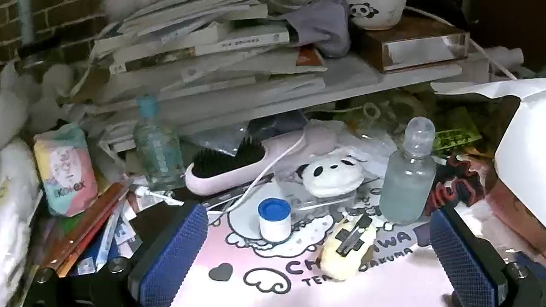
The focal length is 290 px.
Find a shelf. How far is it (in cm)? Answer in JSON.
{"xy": [363, 79], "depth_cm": 37.5}
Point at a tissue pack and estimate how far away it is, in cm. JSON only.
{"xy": [67, 170], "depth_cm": 23.0}
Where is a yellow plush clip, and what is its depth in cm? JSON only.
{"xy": [346, 251], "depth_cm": 22.3}
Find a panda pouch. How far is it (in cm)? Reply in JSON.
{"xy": [332, 175], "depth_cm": 26.6}
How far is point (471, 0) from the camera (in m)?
0.73
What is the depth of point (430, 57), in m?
0.41
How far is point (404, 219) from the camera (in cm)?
27.2
